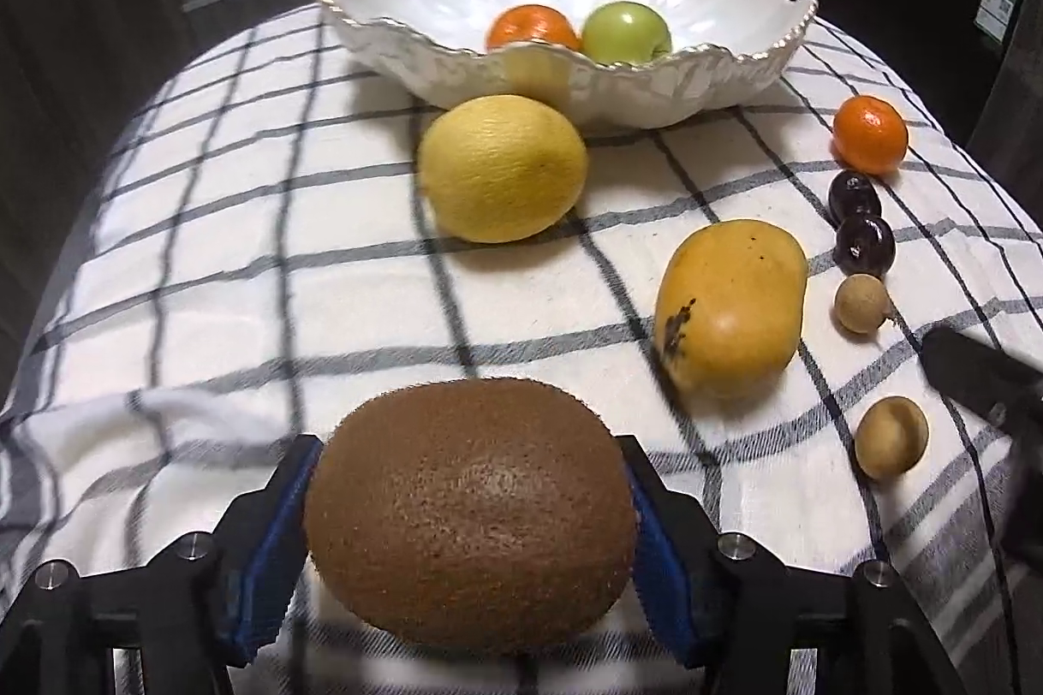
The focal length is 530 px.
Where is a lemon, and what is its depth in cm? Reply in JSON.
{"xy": [501, 165], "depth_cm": 16.5}
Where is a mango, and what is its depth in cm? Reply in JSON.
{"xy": [729, 304], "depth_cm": 13.3}
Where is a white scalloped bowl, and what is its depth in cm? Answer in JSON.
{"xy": [415, 7], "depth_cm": 31.3}
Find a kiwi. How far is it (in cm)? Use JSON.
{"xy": [467, 513], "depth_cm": 7.5}
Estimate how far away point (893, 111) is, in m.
0.195
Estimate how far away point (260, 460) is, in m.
0.140
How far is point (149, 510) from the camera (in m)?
0.137
